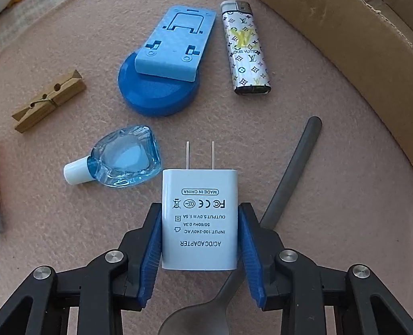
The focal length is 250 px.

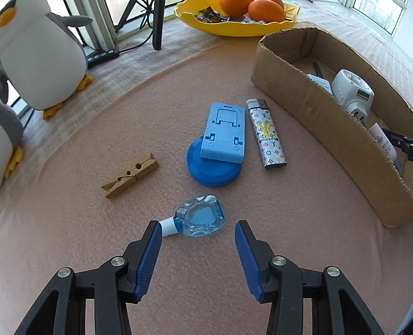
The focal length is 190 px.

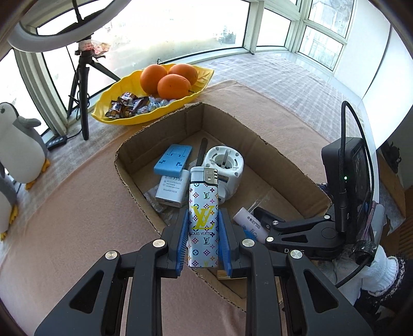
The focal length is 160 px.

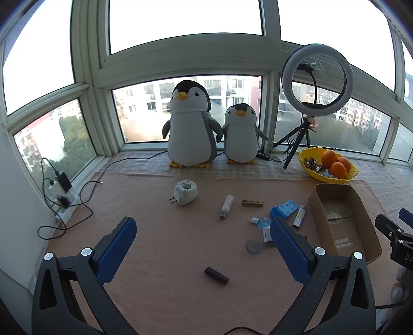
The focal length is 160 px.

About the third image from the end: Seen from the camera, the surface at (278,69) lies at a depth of 161 millimeters.
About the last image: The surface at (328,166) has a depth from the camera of 481 millimeters.
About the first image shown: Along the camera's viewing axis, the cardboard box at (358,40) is 110 millimeters out.
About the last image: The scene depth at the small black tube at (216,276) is 256 millimeters.
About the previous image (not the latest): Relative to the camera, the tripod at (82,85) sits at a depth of 214 millimeters.
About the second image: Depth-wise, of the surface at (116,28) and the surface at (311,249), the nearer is the surface at (311,249).
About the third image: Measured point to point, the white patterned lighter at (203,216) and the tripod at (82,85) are 334 millimeters apart.
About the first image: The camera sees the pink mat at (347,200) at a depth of 130 millimeters.
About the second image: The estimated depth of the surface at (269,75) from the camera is 179 millimeters.
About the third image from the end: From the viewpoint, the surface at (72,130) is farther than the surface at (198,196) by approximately 38 millimeters.
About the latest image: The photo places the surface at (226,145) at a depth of 550 millimeters.
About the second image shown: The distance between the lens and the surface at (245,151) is 180 millimeters.
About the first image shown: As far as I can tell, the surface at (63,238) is 122 millimeters from the camera.
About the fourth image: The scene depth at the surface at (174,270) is 278 millimeters.
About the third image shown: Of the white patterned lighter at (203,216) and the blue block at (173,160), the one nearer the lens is the white patterned lighter.
